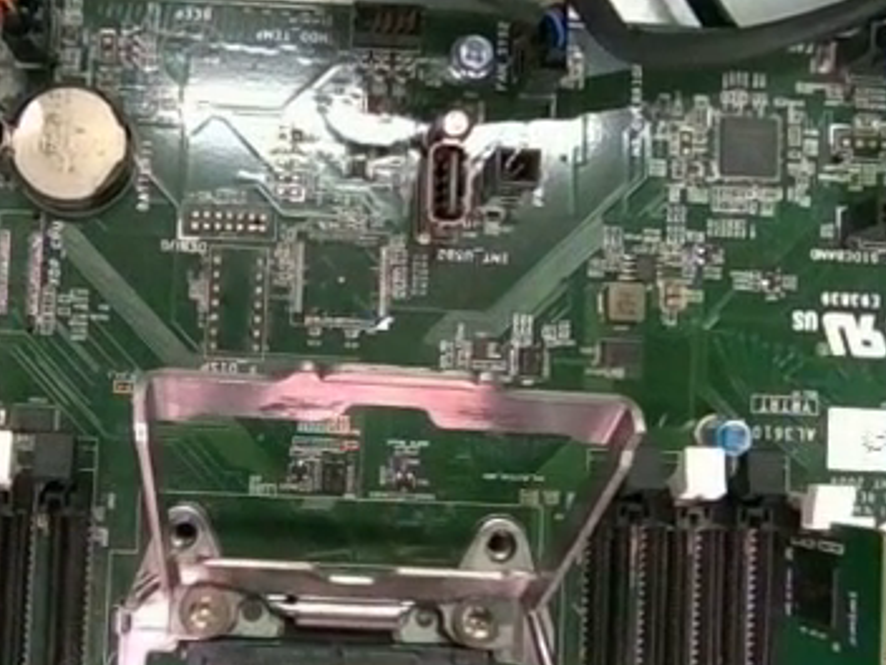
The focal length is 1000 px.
For the socket near column 300, row 658 to come late in a sideways sweep across the picture, which side should the sweep start on, right or left?
[A] left
[B] right
=> [B] right
With x growing to the right, is centre_x minus the round coin battery near column 64, row 147's x greater than zero?
[A] yes
[B] no
=> [A] yes
To slide the round coin battery near column 64, row 147 away from the socket near column 300, row 658, which way should I push it, left or right, from the camera's view?
[A] right
[B] left
=> [B] left
